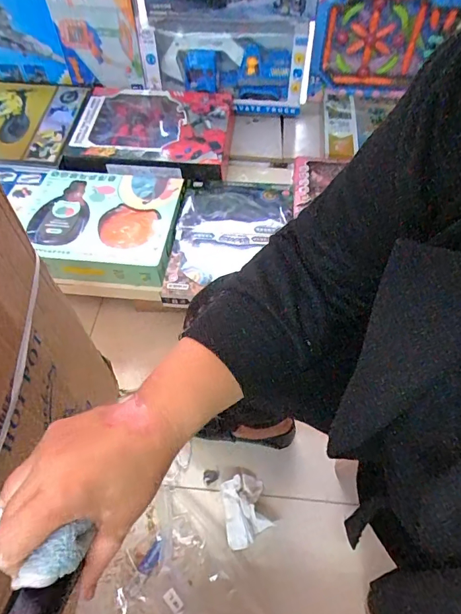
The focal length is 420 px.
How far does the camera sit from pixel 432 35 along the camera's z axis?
4.269 ft

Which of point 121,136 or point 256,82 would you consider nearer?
point 121,136

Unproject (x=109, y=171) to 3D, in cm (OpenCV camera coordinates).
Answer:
(-31.9, -35.7, 112.0)

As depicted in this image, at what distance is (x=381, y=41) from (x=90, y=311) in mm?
1201

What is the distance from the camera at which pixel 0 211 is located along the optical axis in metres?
0.458

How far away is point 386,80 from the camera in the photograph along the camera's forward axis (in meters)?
1.376

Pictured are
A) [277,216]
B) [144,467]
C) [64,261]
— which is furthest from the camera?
[277,216]

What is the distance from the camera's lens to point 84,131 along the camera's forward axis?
1217 mm

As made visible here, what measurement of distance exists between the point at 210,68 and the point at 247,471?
1.240 meters

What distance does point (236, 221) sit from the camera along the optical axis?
107.2 centimetres

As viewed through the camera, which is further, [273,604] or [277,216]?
[277,216]

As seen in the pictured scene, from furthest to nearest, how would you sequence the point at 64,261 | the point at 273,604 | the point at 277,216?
the point at 277,216, the point at 64,261, the point at 273,604

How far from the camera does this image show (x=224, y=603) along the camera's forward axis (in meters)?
0.699

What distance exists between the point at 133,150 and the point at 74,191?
204 millimetres

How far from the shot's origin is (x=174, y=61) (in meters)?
1.337

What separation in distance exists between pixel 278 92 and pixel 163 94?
36.6cm

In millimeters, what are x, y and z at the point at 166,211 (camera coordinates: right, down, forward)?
(-162, -239, 1062)

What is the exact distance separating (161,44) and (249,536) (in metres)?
1.339

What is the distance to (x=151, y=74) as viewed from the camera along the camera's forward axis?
1.318 metres

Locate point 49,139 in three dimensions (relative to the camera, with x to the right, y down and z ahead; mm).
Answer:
(-516, -477, 1206)

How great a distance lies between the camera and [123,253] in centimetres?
95.1

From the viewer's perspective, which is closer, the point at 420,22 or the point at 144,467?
the point at 144,467

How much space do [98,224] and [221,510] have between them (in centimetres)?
69.4
